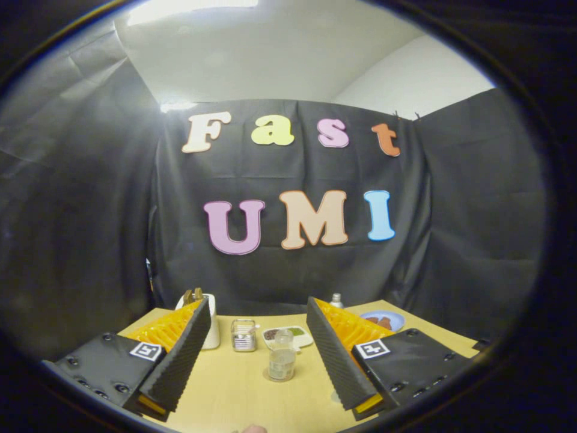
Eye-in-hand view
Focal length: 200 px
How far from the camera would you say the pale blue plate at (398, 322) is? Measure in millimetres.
581 mm
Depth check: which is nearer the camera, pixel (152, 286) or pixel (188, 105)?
pixel (152, 286)
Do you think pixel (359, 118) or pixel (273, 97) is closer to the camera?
pixel (359, 118)
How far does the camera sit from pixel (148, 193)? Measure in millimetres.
825 mm
